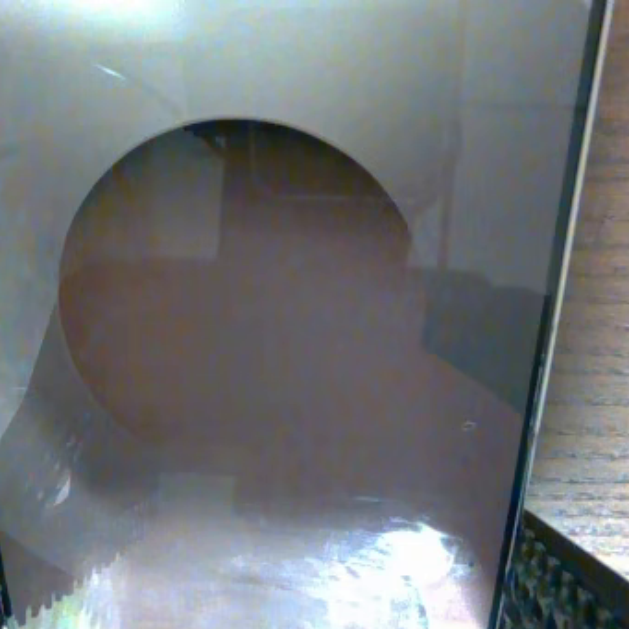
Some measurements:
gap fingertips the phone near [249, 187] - 2.2 in
